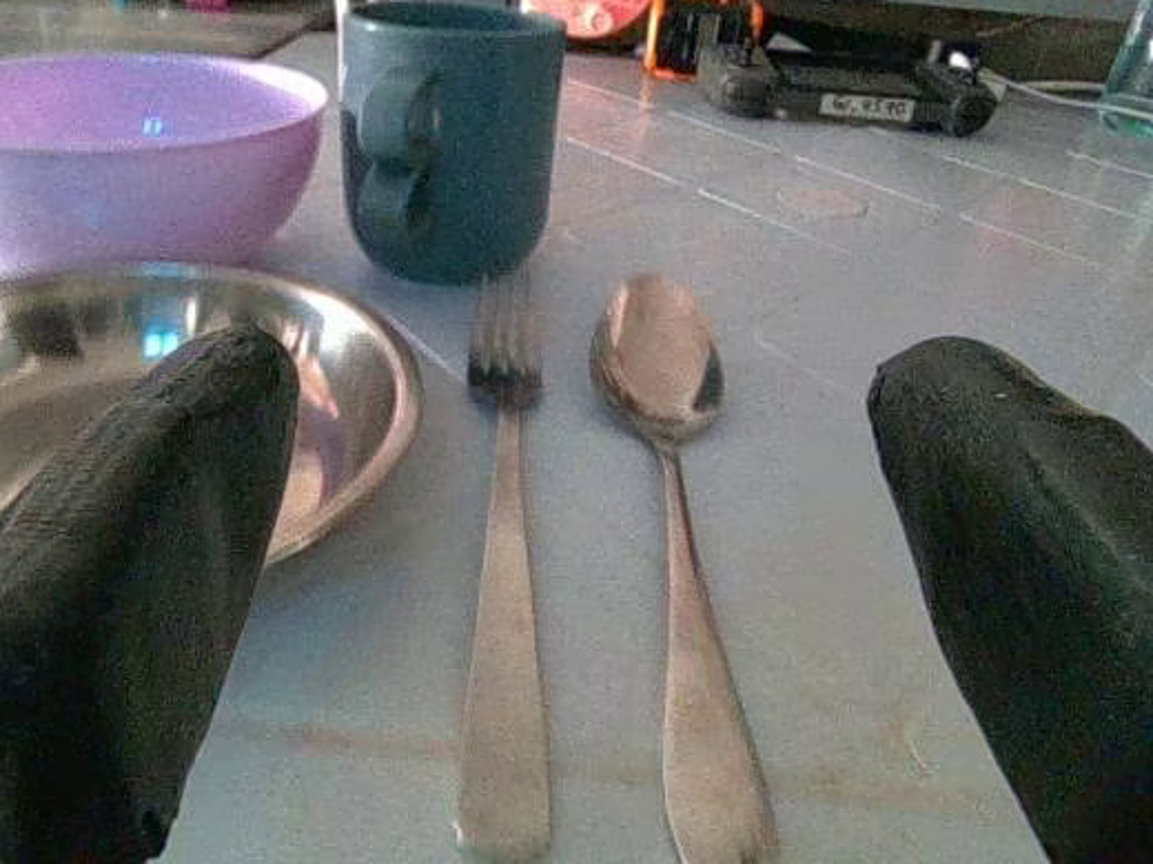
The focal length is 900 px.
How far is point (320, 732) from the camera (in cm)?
16.2
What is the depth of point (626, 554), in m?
0.211
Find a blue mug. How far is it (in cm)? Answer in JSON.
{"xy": [449, 83], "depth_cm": 27.8}
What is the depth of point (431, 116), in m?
0.280
